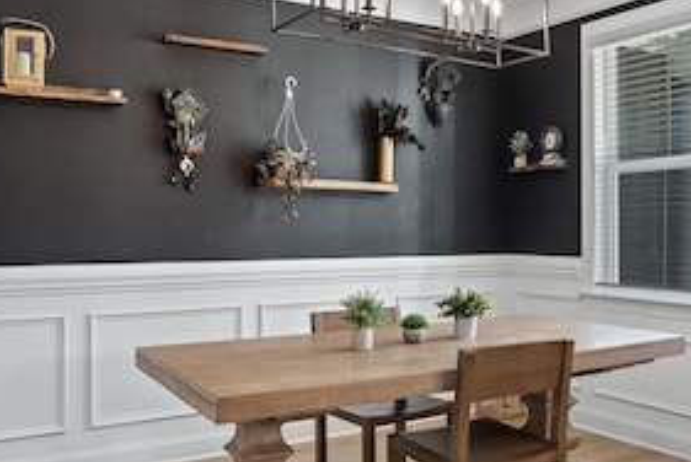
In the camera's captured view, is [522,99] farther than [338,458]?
Yes

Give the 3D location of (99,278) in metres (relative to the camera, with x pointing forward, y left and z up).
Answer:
(4.10, 1.16, -0.23)

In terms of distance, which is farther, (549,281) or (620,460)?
(549,281)

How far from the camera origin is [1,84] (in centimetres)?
387

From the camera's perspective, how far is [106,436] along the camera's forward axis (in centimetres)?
414

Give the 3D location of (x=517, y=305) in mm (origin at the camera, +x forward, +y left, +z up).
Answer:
(5095, -1137, -493)

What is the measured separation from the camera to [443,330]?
3.40m

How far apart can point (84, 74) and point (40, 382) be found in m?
1.48

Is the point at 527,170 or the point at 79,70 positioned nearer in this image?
the point at 79,70

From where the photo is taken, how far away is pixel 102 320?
4.13 metres

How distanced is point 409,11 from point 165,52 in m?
1.55

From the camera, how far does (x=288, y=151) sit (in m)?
4.42

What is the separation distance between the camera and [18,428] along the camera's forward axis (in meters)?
3.96

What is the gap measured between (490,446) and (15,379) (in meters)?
2.35

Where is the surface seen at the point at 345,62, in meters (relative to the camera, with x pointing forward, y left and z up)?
(4.70, -0.02, 0.98)

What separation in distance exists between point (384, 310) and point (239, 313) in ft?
3.95

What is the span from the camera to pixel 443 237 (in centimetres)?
503

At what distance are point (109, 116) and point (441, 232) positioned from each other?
2033mm

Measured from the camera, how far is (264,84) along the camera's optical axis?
449 centimetres

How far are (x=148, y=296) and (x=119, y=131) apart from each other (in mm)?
832

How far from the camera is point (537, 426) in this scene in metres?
3.30
